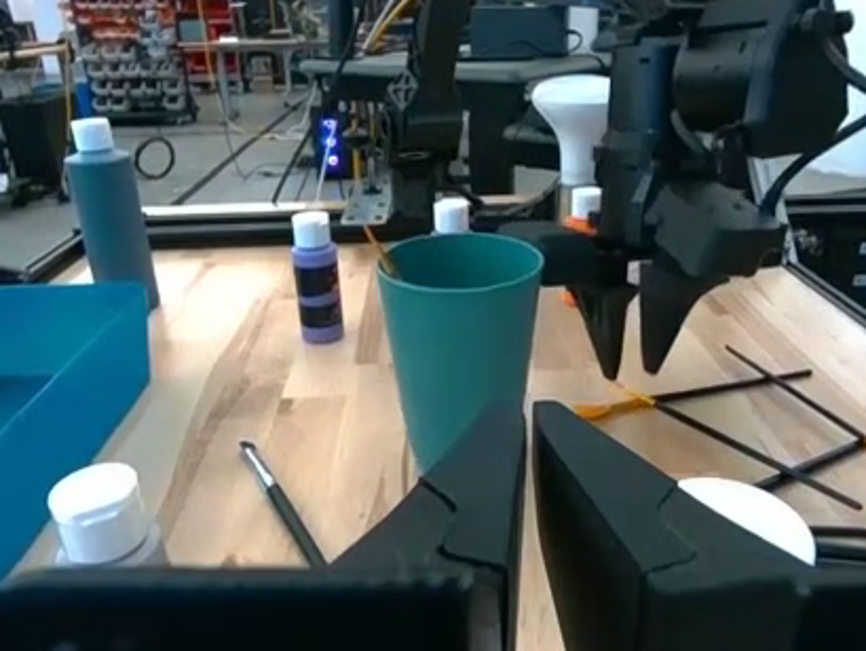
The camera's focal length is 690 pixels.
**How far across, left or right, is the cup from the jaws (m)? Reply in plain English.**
Measured left/right from the fingertips, the cup sits 0.026 meters to the left.

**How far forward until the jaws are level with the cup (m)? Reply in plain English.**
The fingertips would come level with the cup after a forward move of 0.195 meters.

